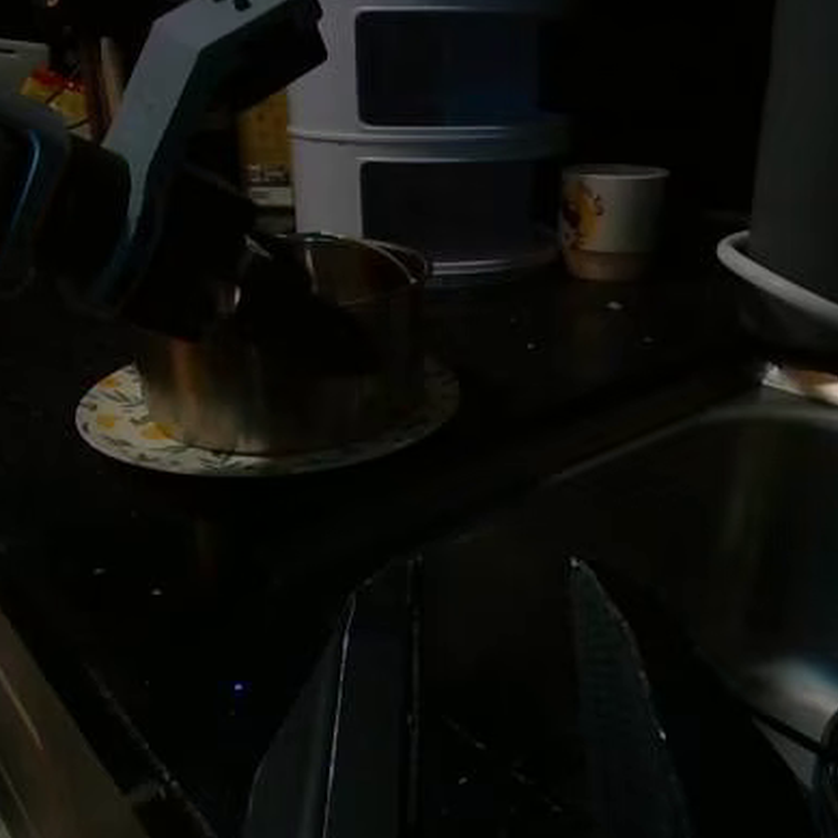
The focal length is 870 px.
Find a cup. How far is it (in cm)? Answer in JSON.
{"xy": [608, 216], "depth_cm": 67.9}
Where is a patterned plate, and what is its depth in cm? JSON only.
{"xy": [115, 425], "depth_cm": 41.7}
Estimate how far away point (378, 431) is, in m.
0.406
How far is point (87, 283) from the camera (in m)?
0.308
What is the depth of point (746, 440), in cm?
53.3
